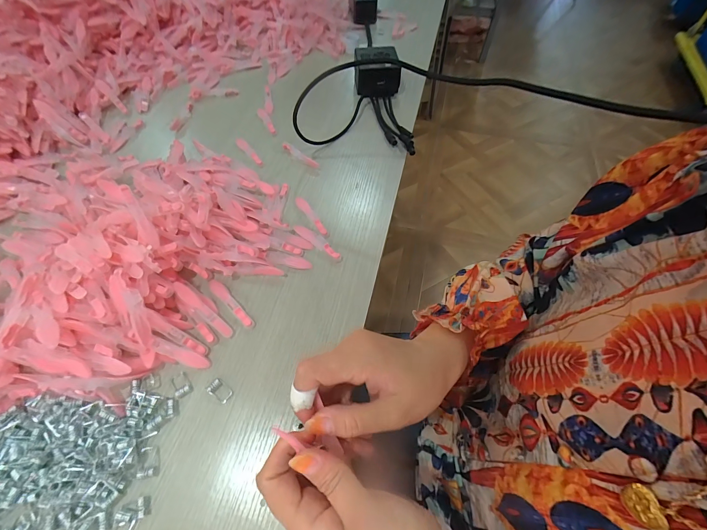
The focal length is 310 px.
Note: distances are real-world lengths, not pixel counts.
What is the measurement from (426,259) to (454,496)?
975 millimetres

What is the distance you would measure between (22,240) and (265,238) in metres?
0.284

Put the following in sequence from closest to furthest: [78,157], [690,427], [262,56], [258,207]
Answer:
1. [690,427]
2. [258,207]
3. [78,157]
4. [262,56]

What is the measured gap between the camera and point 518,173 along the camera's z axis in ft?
4.909

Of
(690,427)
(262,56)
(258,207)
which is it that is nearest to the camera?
(690,427)

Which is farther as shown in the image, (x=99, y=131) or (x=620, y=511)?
(x=99, y=131)

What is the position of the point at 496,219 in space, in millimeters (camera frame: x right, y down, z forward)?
(633, -199, 1358)

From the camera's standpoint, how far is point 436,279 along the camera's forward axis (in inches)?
46.77

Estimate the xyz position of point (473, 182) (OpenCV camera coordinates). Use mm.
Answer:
(566, -389, 1449)

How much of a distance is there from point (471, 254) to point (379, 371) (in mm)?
1181

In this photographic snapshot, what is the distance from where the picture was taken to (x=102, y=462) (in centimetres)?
25.7

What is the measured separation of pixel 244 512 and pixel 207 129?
0.519 metres

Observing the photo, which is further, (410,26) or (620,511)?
(410,26)

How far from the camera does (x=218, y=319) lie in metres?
0.322

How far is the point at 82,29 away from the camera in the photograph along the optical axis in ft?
1.775

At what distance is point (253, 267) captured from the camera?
35.9 cm

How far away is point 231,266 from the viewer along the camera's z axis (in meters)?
0.360

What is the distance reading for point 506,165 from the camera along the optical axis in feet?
4.946

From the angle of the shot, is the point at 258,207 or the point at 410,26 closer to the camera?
the point at 258,207

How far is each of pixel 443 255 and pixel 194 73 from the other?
100.6 cm

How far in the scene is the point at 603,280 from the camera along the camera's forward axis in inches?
8.95

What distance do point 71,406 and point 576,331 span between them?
0.429m

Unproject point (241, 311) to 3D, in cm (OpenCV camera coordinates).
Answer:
(-12.0, 5.0, 33.1)
